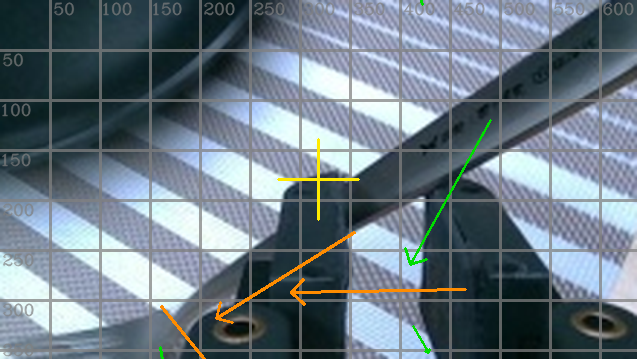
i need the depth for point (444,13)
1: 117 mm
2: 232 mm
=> 2
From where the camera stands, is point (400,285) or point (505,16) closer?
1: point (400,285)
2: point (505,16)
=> 1
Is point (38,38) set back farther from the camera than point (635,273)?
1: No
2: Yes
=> 2
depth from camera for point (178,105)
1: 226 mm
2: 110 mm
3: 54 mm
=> 1
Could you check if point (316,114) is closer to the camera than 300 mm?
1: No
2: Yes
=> 2
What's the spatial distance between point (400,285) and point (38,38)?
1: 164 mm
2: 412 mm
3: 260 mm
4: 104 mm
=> 1
